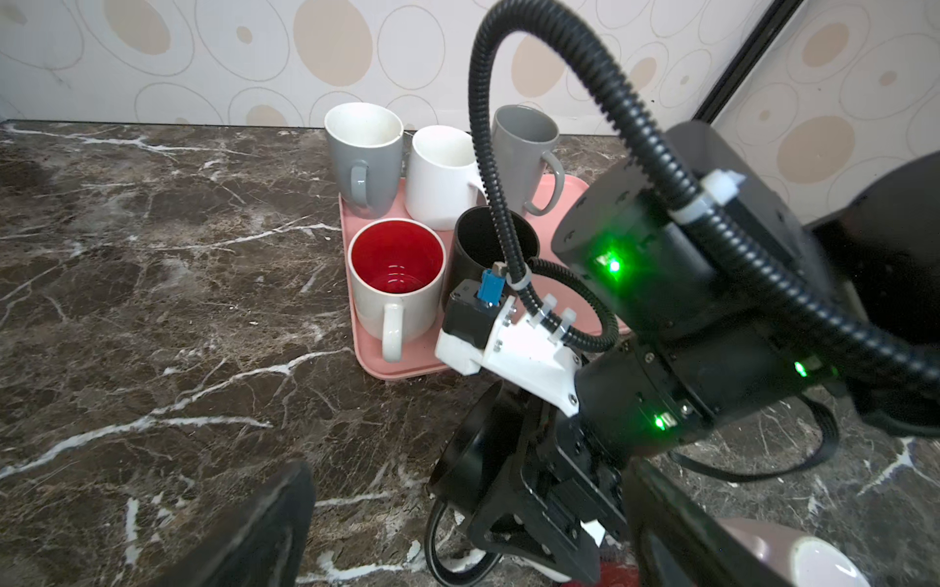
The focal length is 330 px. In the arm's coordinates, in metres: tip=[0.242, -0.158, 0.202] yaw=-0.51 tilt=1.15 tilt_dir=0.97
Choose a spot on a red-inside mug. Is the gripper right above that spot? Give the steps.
Red-inside mug: at (397, 280)
Spot straight below the gripper: (414, 539)
Error right in the image ≈ -0.037 m
Error up in the image ≈ 0.205 m
Image right, in the arm's axes = (cos(yaw), sin(yaw)) = (cos(-0.51), sin(-0.51)) = (0.873, -0.488)
Image up, in the arm's axes = (-sin(yaw), cos(yaw)) = (0.488, 0.873)
Move = error right × image right + error up × image up = -0.037 × (0.873, -0.488) + 0.205 × (0.488, 0.873) = (0.068, 0.197) m
New position = tip + move = (0.242, -0.158) + (0.068, 0.197) = (0.310, 0.039) m
Length of the move = √(0.068² + 0.197²) = 0.208 m
Lined up (within 0.02 m)? 0.208 ≥ 0.02, so no
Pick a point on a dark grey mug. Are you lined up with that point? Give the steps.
Dark grey mug: at (525, 147)
Spot straight below the gripper: (414, 539)
Error right in the image ≈ 0.087 m
Error up in the image ≈ 0.333 m
Image right, in the arm's axes = (cos(yaw), sin(yaw)) = (cos(-0.51), sin(-0.51)) = (0.873, -0.488)
Image up, in the arm's axes = (-sin(yaw), cos(yaw)) = (0.488, 0.873)
Move = error right × image right + error up × image up = 0.087 × (0.873, -0.488) + 0.333 × (0.488, 0.873) = (0.238, 0.248) m
New position = tip + move = (0.242, -0.158) + (0.238, 0.248) = (0.480, 0.090) m
Length of the move = √(0.238² + 0.248²) = 0.344 m
Lined up (within 0.02 m)? 0.344 ≥ 0.02, so no
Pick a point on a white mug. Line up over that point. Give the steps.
White mug: at (441, 177)
Spot straight below the gripper: (414, 539)
Error right in the image ≈ -0.002 m
Error up in the image ≈ 0.301 m
Image right, in the arm's axes = (cos(yaw), sin(yaw)) = (cos(-0.51), sin(-0.51)) = (0.873, -0.488)
Image up, in the arm's axes = (-sin(yaw), cos(yaw)) = (0.488, 0.873)
Move = error right × image right + error up × image up = -0.002 × (0.873, -0.488) + 0.301 × (0.488, 0.873) = (0.145, 0.264) m
New position = tip + move = (0.242, -0.158) + (0.145, 0.264) = (0.387, 0.106) m
Length of the move = √(0.145² + 0.264²) = 0.301 m
Lined up before the move (within 0.02 m)? 0.301 ≥ 0.02, so no
